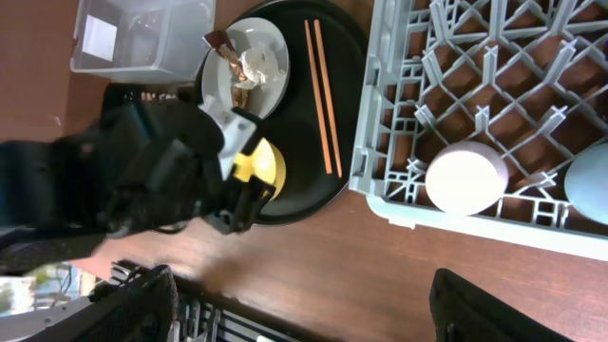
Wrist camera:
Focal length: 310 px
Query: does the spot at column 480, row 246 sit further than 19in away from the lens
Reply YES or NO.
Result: NO
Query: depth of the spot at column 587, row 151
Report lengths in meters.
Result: 0.279m
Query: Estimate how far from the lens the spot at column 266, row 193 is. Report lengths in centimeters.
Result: 37.0cm
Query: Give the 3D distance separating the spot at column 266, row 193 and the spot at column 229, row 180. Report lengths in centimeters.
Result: 6.5cm
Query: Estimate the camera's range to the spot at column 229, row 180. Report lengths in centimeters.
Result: 31.6cm
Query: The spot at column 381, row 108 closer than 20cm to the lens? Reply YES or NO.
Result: NO
